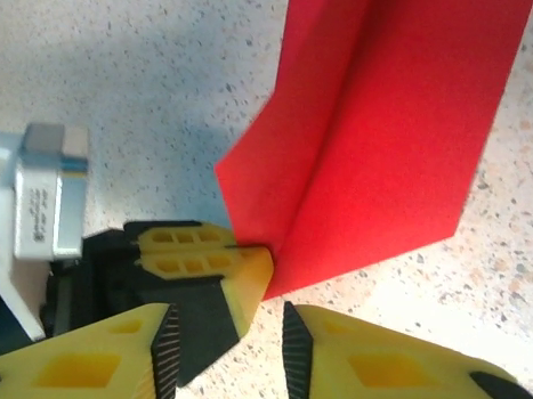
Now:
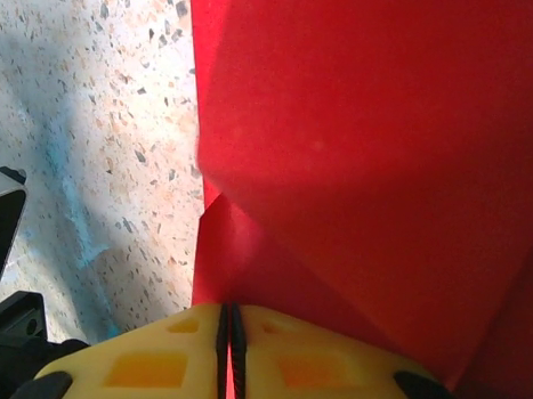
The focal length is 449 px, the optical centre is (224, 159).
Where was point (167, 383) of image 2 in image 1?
on the gripper
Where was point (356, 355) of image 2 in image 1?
on the gripper
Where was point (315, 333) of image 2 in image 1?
on the gripper
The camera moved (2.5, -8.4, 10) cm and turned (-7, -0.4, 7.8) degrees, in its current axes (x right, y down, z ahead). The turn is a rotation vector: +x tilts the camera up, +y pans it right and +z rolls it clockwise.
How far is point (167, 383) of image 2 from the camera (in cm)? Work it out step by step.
In image 1: it moves with the camera, so can't triangulate
Depth: about 6.7 cm
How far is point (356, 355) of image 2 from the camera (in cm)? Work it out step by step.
In image 1: it moves with the camera, so can't triangulate
Depth: about 6.7 cm
